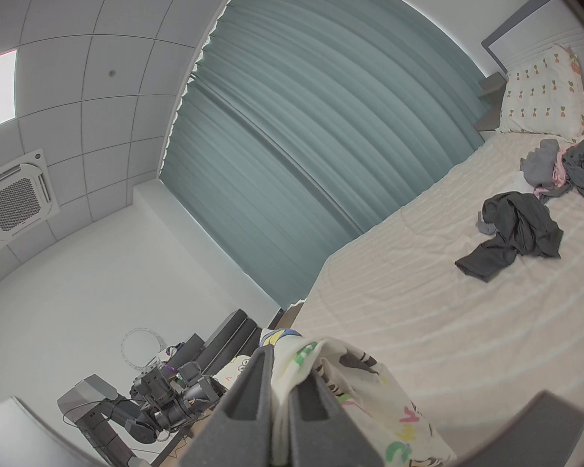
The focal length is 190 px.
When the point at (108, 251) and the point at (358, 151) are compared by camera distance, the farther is the point at (108, 251).
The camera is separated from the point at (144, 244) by two hundred twenty-eight centimetres.
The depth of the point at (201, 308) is two hundred thirty-one centimetres.
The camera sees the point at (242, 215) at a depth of two hundred twenty-six centimetres.
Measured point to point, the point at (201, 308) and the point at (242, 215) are one hundred thirty-eight centimetres apart.
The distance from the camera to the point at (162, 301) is two hundred five centimetres.
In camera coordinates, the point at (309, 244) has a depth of two hundred six centimetres.
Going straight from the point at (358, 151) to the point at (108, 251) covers three hundred eighteen centimetres.
